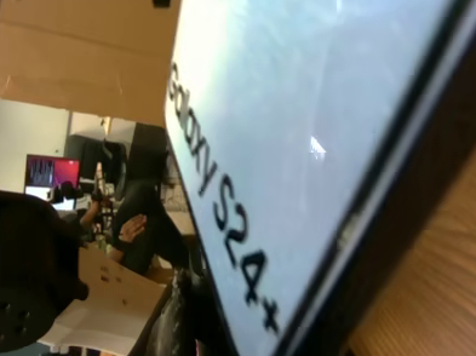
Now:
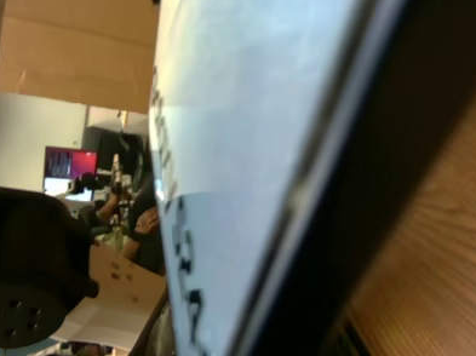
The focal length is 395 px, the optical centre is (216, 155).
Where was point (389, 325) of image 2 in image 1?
[374, 326]
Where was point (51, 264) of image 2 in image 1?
[41, 265]
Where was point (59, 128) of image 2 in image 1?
[41, 136]
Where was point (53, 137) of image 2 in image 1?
[35, 145]
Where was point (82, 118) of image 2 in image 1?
[65, 125]
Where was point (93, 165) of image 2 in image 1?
[76, 173]
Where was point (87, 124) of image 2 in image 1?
[70, 132]
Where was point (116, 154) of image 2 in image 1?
[99, 162]
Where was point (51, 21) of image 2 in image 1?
[38, 25]
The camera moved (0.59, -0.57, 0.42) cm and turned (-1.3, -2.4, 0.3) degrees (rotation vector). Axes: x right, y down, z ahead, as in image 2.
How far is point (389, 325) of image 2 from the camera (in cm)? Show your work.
Match in image 1: (374, 326)
Lens distortion: small
Corrected for the turn = (374, 326) rotated by (1.3, 2.4, -0.3) degrees = (393, 318)
Parallax in y = 318 - 325 = -7 px, too small to triangulate
Depth by eye ~ 42.2 cm
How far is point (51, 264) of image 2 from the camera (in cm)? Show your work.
Match in image 1: (41, 265)
Lens distortion: small
Corrected for the turn = (41, 265) rotated by (1.3, 2.4, -0.3) degrees = (62, 254)
Parallax in x = 62 - 51 = 11 px
Pixels from centre = 62 - 216 = -154 px
Depth = (focal length * move right - pixels from centre * move ahead) / parallax = (395 * 0.59 - (-154) * 0.42) / 11 = (233.05 - (-64.68)) / 11 = 297.73 / 11 = 27.1 cm
